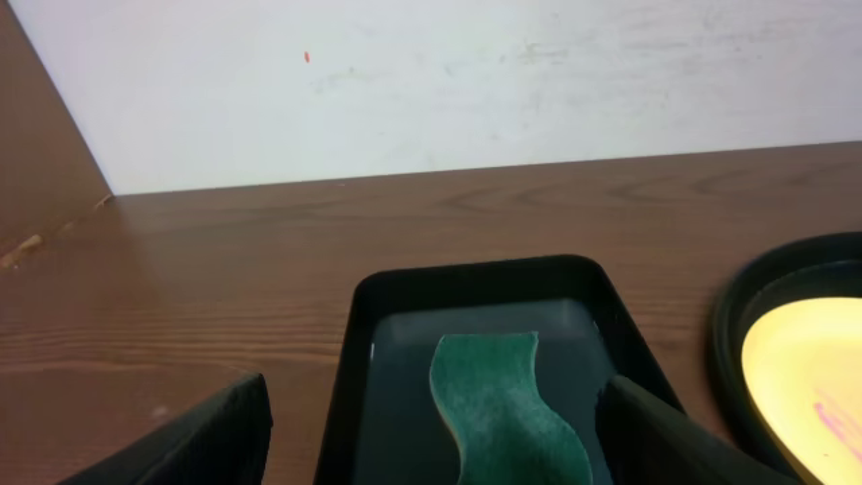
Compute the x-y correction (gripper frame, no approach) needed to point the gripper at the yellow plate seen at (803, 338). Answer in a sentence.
Aligning the claw with the yellow plate seen at (803, 338) in gripper coordinates takes 24.3 cm to the right and 10.9 cm down.
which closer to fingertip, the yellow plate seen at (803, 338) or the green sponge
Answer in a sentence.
Between the yellow plate and the green sponge, the closer to the fingers is the green sponge.
